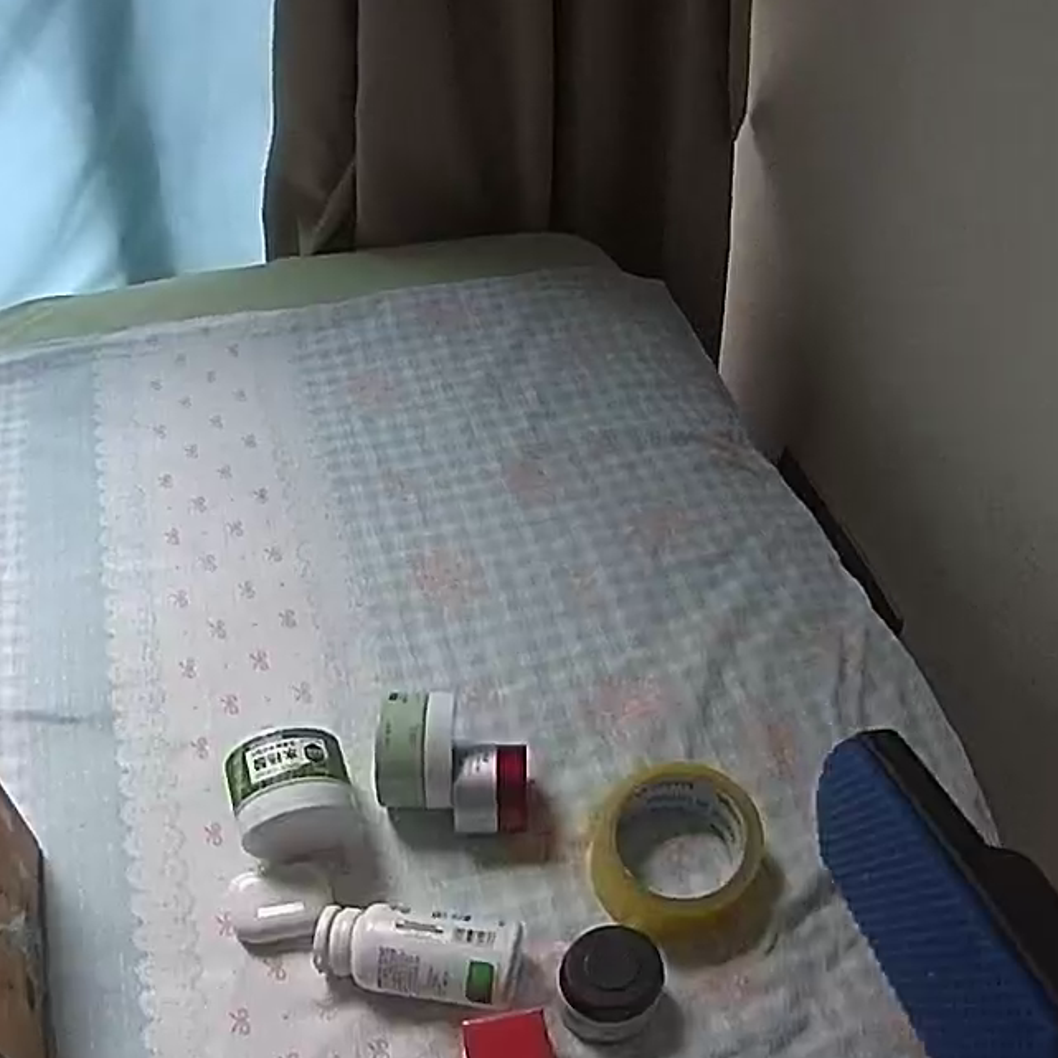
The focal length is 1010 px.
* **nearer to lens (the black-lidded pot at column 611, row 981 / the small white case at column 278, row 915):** the black-lidded pot
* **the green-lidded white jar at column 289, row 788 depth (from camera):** 52.5 centimeters
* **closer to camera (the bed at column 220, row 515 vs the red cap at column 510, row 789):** the red cap
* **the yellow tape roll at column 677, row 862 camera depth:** 53.1 centimeters
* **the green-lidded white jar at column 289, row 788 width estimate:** 6.6 centimeters
